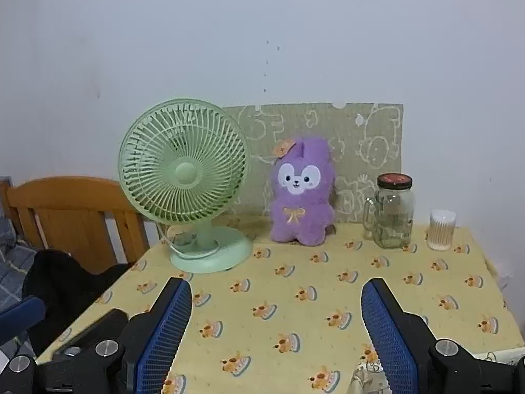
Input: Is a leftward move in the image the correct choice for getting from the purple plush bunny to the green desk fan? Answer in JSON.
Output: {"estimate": "yes"}
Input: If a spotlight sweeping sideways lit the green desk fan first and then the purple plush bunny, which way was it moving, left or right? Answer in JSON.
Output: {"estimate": "right"}
